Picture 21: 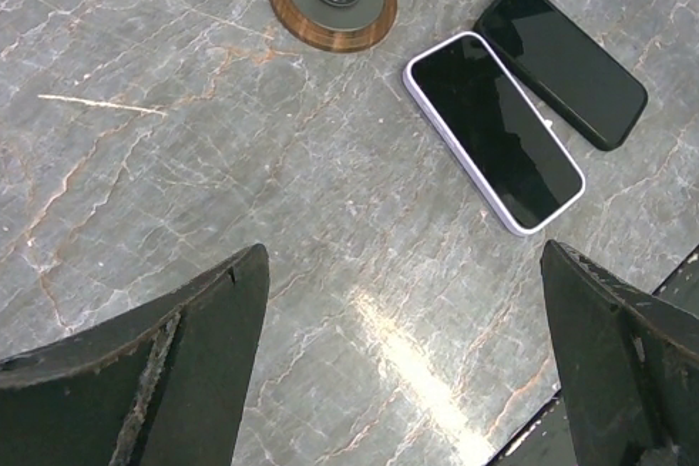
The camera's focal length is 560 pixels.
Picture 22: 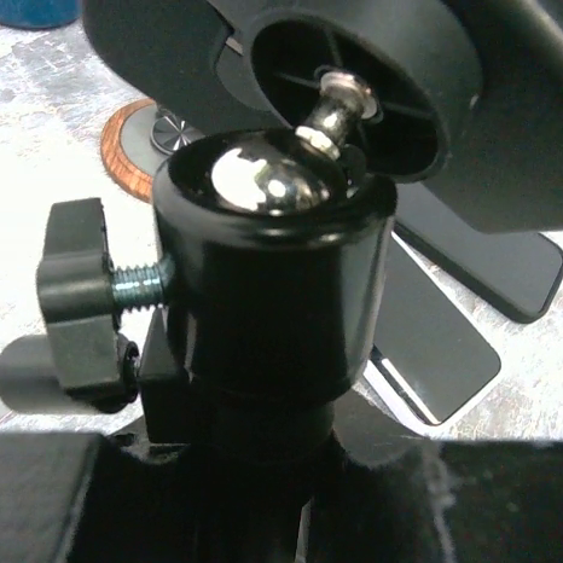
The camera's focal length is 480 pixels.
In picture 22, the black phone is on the right.
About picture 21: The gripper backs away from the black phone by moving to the left.
